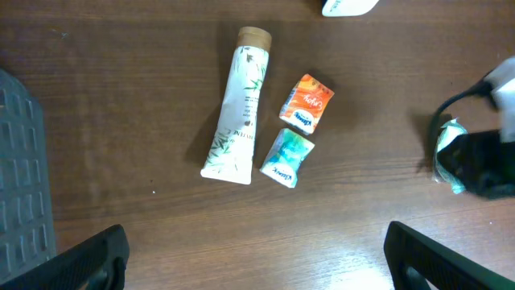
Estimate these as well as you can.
1. What is the Euclidean distance from the gripper fingertips to the grey bin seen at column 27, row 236? In inches, please.
About 11.6 in
2. In a straight line, how far is the green packet from the fingertips? In inches, please.
About 10.8 in
